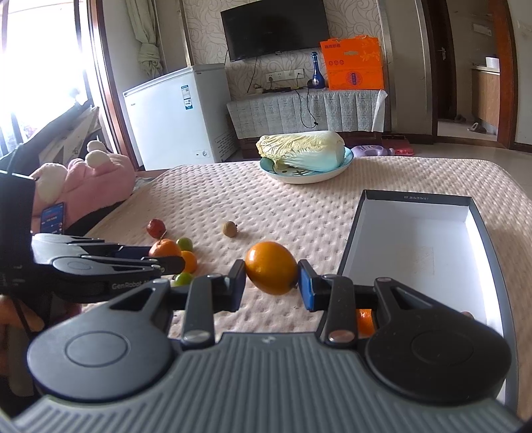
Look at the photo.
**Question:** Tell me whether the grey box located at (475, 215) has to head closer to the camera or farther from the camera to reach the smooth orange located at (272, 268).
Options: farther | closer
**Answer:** closer

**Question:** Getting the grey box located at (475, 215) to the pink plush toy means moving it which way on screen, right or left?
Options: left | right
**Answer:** left

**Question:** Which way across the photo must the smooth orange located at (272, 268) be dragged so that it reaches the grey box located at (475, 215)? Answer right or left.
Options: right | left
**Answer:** right

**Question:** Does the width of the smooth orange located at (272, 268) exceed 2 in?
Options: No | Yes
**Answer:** No

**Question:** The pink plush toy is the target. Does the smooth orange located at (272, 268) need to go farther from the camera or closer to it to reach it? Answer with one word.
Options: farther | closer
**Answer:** farther

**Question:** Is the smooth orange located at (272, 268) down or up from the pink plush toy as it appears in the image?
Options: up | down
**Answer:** down

